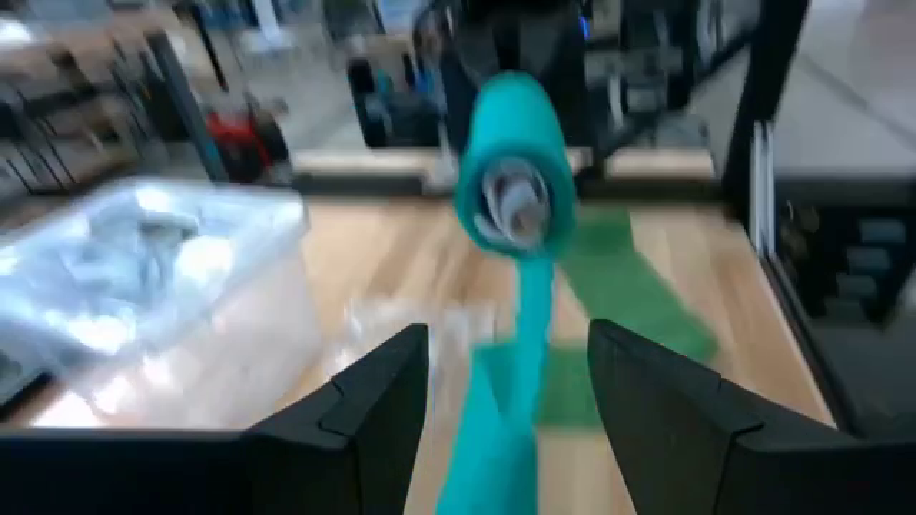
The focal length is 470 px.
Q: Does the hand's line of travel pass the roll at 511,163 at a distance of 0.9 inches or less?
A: No
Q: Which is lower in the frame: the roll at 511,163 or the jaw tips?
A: The jaw tips
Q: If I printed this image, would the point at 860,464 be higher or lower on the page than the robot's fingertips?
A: Lower
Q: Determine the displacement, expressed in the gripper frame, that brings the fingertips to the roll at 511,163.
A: Right by 0.1 inches / up by 1.5 inches / forward by 0.6 inches
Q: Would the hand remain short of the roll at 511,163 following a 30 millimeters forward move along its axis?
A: No
